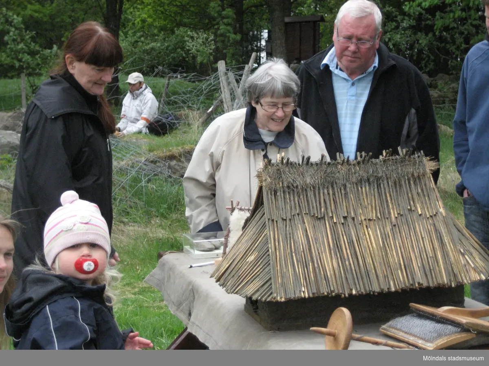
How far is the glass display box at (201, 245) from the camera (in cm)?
293.2
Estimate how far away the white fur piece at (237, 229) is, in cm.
260.2
